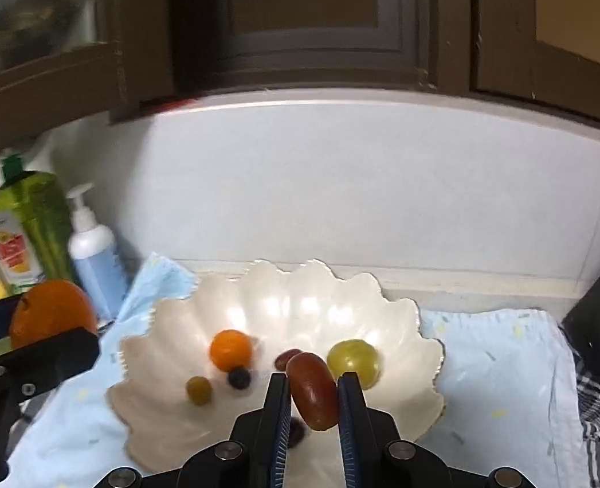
the smooth oblong red grape at (313, 390) z distance from camera: 4.3 in
the blue cloth at (492, 352) distance to camera: 12.8 in
depth to the spot at (338, 176): 14.1 in
the spot at (305, 145) observed depth: 13.6 in
nearer item, the spot at (108, 242) vs the spot at (214, 429): the spot at (214, 429)
Euclidean distance the blue cloth at (492, 352) to the spot at (305, 145): 11.5 in
